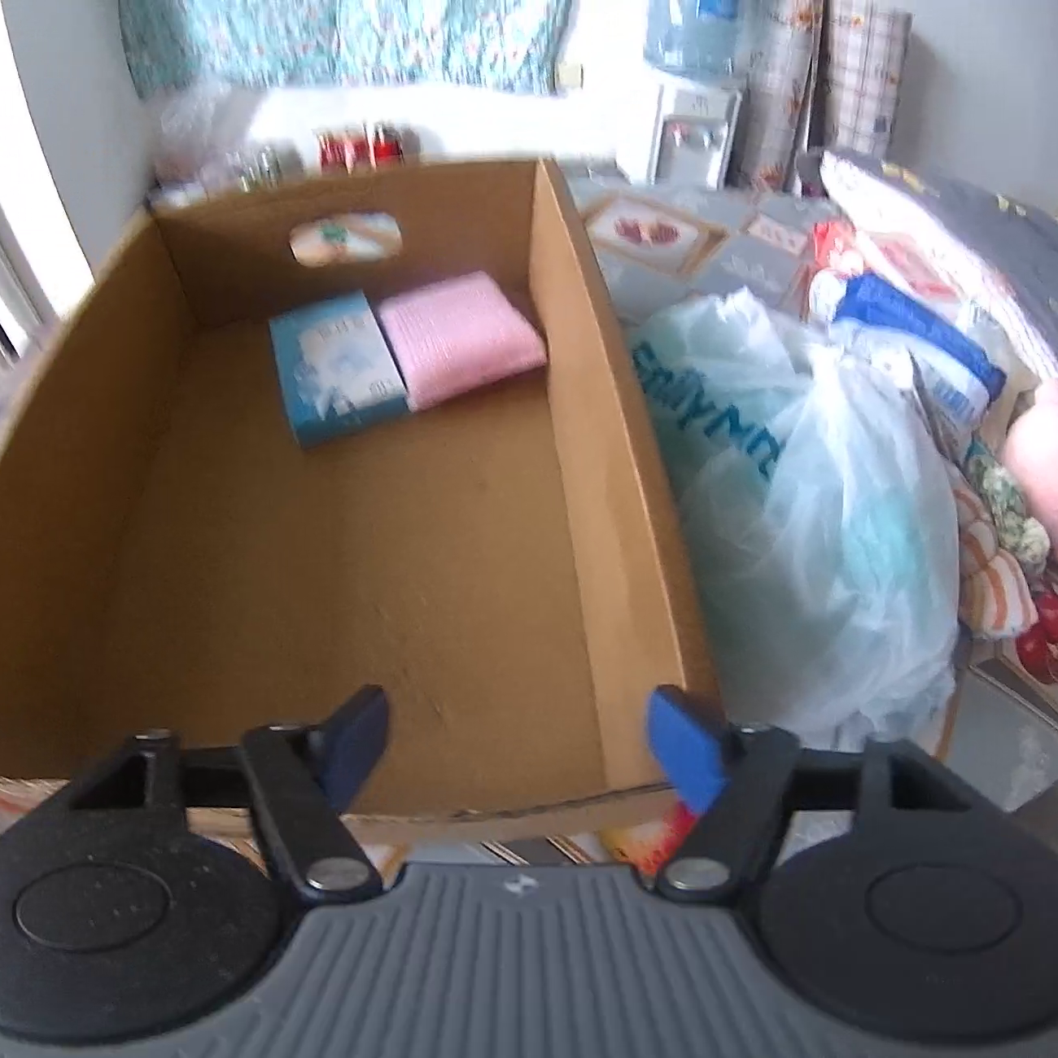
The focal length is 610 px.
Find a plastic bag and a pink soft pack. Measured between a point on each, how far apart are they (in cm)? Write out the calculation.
Plastic bag: at (808, 479), depth ~ 22.1 cm
Pink soft pack: at (456, 336), depth ~ 34.5 cm
Difference across the image ~ 18.1 cm
Depth difference = 34.5 - 22.1 = 12.4 cm
Distance = sqrt(difference across the image**2 + depth difference**2) = sqrt(18.1**2 + 12.4**2) = 21.9 cm
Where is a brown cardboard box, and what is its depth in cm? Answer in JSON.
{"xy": [153, 560], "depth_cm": 29.5}
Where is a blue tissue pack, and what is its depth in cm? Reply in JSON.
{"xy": [338, 376], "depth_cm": 34.1}
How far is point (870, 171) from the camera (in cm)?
50.0
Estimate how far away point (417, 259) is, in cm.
38.4
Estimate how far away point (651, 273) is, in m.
0.442
